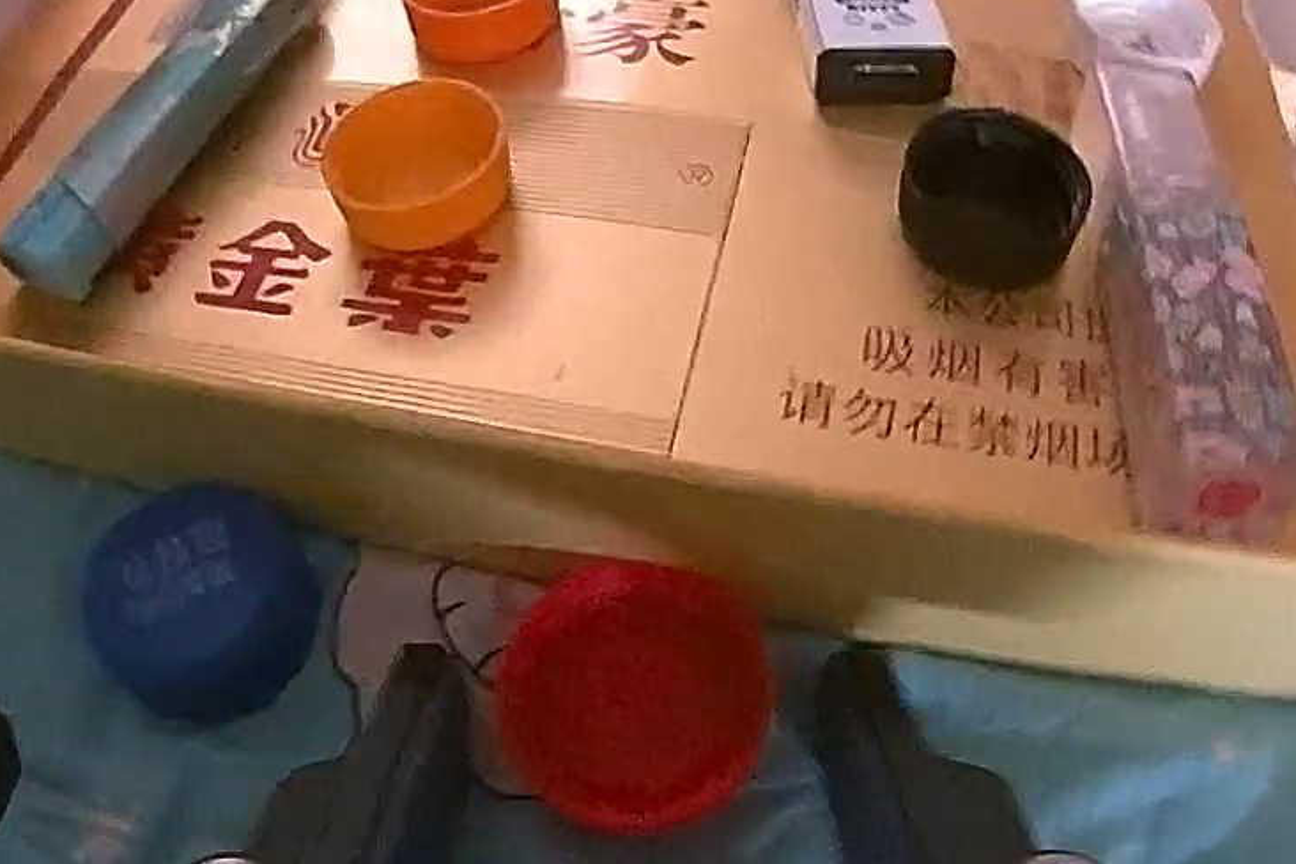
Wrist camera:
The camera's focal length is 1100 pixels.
(1) Looking from the camera, should the label 'the black cap at (992,190) is on the left of the floral lighter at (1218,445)' be rejected?
a: no b: yes
Solution: a: no
(2) Which side edge, right or left, could the floral lighter reach only after the longer sideways trip?
a: left b: right
Solution: a: left
(3) To keep the black cap at (992,190) in the shot while discarding one half, right or left, which half goes?
a: right b: left
Solution: b: left
(4) Suppose the wrist-camera picture is spun 180 degrees. Of the red cap at (638,668) or the floral lighter, which ends up closer to the image's top?
a: the red cap b: the floral lighter
Solution: a: the red cap
